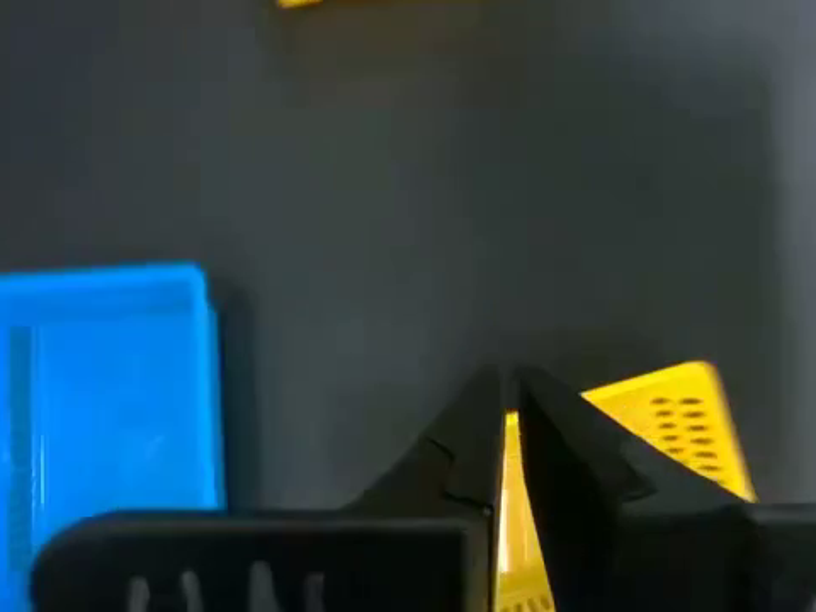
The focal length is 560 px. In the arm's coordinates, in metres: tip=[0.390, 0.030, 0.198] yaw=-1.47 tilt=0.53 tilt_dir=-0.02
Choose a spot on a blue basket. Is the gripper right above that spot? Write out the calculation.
Blue basket: at (73, 393)
Going straight down, the gripper lands at: (463, 398)
Gap right in the picture ≈ -0.207 m
Gap up in the picture ≈ 0.001 m
Picture right, in the arm's axes = (cos(yaw), sin(yaw)) = (cos(-1.47), sin(-1.47)) = (0.101, -0.995)
Picture up, in the arm's axes = (-sin(yaw), cos(yaw)) = (0.995, 0.101)
Move = gap right * picture right + gap up * picture up = -0.207 * (0.101, -0.995) + 0.001 * (0.995, 0.101) = (-0.020, 0.206) m
New position = tip + move = (0.390, 0.030) + (-0.020, 0.206) = (0.370, 0.236) m
Length of the move = sqrt((-0.020)^2 + 0.206^2) = 0.207 m
Lined up (within 0.02 m)? 0.207 >= 0.02, so no
